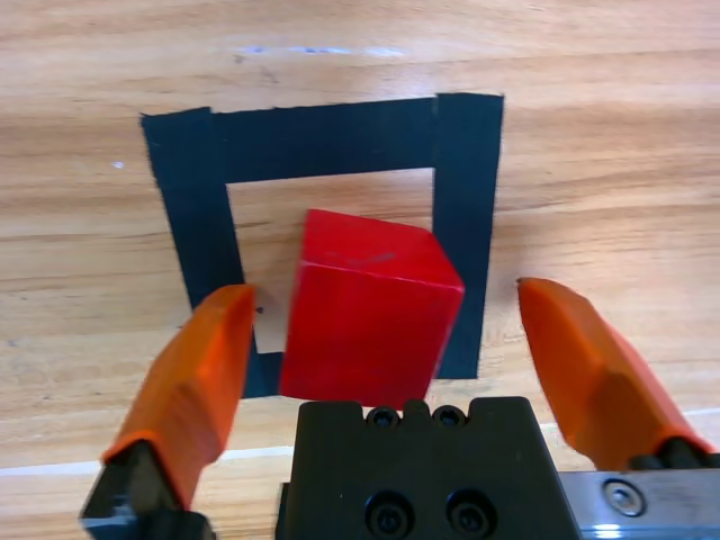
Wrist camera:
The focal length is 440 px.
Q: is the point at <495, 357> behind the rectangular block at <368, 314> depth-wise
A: Yes
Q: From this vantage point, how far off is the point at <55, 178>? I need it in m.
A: I'd estimate 0.128 m.
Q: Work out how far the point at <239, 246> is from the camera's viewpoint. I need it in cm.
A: Approximately 14.1 cm.
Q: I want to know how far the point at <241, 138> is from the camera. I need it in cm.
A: Looks like 12.7 cm.
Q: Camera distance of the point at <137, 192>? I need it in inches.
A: The point at <137, 192> sits about 5.2 in away.
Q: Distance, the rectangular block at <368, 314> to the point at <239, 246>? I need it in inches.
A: ~2.3 in
